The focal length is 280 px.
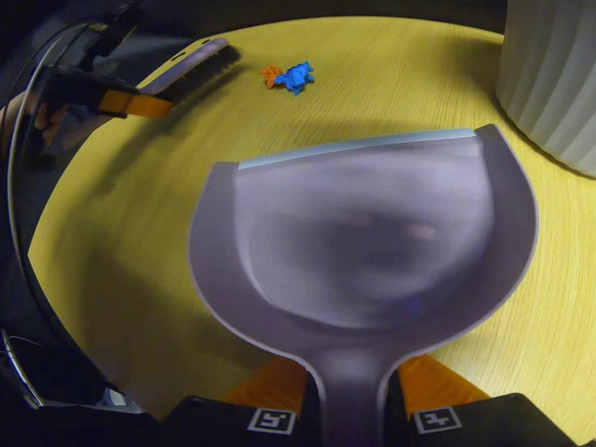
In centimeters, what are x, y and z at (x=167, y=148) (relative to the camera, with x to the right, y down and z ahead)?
(-17.6, -11.0, 31.3)

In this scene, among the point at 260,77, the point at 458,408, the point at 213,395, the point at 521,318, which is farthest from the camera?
the point at 260,77

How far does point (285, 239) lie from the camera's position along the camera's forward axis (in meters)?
0.180

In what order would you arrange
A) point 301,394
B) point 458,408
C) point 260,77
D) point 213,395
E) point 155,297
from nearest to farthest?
point 458,408 < point 301,394 < point 213,395 < point 155,297 < point 260,77

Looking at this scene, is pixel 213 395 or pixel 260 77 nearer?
pixel 213 395

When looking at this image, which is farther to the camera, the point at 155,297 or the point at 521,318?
the point at 155,297

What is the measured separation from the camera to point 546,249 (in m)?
0.129

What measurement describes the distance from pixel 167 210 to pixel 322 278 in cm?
19.1

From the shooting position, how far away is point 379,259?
15.3cm

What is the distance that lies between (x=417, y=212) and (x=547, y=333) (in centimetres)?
13.7

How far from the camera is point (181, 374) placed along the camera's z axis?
0.608 feet

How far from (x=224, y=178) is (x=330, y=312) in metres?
0.134

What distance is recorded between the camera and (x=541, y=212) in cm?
14.1

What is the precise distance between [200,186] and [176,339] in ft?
0.544

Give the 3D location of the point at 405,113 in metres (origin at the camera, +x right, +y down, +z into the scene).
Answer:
(0.099, -0.122, 0.224)

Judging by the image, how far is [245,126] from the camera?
11.01 inches

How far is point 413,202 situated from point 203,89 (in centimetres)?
38.4

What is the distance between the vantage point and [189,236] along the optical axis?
0.157m

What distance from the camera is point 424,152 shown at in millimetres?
160

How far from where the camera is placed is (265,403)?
77 millimetres

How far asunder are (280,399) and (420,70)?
1.196 feet

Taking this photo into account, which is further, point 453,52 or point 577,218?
point 453,52

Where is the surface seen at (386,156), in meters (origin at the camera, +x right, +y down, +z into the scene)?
(0.058, -0.052, 0.169)
